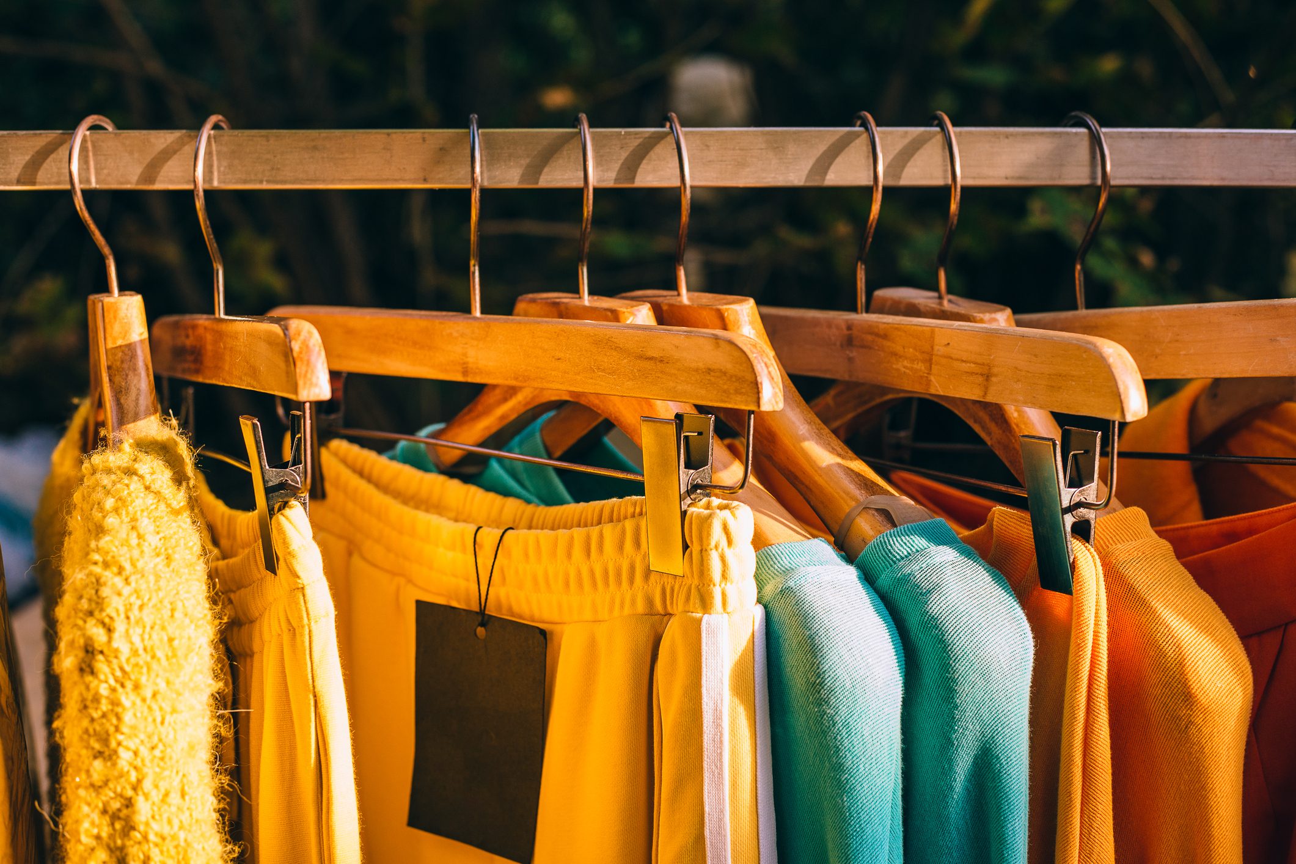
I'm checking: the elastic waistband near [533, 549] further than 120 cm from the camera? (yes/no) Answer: no
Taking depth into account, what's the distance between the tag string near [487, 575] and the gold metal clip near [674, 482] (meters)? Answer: ~0.172 m
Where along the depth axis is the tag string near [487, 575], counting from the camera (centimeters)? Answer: ~81.6 cm
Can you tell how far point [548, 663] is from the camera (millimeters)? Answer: ~808 mm
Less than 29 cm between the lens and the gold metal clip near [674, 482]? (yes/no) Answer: no
